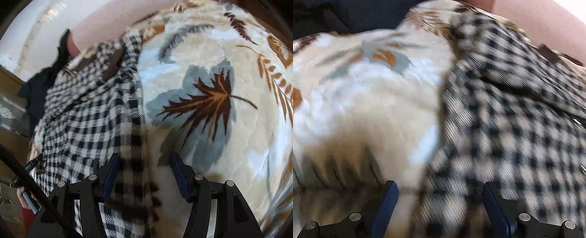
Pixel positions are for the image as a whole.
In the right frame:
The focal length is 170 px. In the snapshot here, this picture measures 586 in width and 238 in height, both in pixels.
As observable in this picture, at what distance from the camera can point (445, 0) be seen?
0.360 m

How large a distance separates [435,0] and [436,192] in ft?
1.474

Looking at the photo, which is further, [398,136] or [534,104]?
[534,104]

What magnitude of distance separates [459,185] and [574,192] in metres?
0.156

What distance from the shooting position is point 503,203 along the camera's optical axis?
78mm

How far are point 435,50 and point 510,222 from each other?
23.8 cm

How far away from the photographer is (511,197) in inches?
4.60

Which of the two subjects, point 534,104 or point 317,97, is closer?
point 317,97

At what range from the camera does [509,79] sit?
0.627 ft

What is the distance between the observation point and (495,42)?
0.219 m

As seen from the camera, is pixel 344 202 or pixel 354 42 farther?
pixel 354 42

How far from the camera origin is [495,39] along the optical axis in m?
0.222

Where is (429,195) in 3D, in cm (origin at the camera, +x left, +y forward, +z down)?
(0.7, 10.1, 5.1)

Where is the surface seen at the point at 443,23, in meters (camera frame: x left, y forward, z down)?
(-0.009, 0.320, -0.213)

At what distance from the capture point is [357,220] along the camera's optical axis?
0.063m

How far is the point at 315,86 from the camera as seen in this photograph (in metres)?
0.158

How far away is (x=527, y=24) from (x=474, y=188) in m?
0.572

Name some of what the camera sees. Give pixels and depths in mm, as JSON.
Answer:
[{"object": "black-and-white checked shirt", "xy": [535, 128], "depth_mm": 169}]
